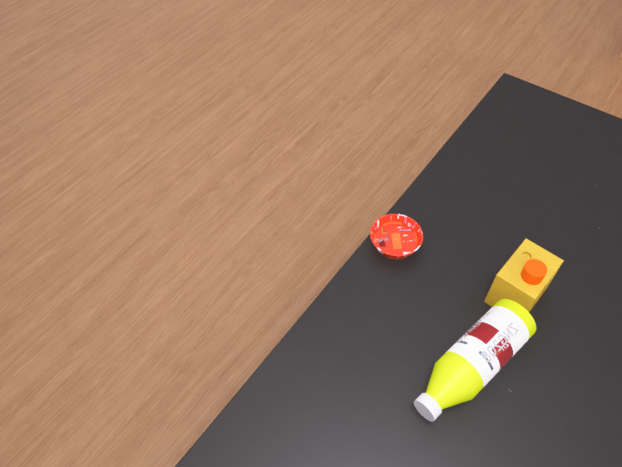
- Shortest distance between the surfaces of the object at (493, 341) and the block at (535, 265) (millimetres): 9
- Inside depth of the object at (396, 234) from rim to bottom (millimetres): 14
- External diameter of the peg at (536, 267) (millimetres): 27
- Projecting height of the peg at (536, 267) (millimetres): 18
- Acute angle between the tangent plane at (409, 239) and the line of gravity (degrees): 90
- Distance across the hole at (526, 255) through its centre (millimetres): 12
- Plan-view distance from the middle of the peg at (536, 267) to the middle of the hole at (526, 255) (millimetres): 31
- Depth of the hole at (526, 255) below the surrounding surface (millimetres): 4
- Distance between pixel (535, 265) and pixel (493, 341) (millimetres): 108
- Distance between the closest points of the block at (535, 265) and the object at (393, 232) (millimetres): 111
